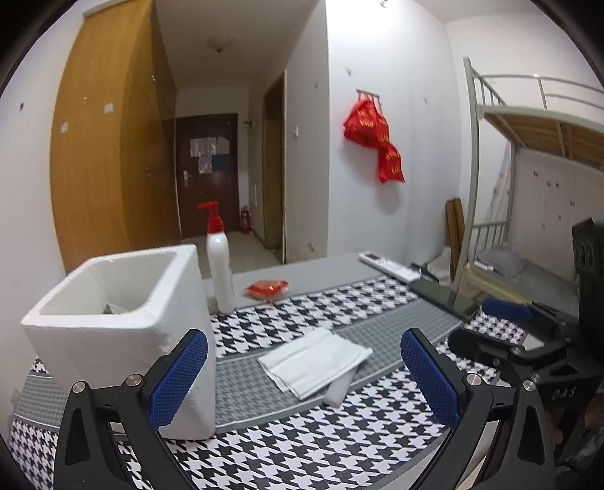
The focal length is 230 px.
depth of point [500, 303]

about 16 cm

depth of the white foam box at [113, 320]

about 12 cm

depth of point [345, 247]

about 160 cm

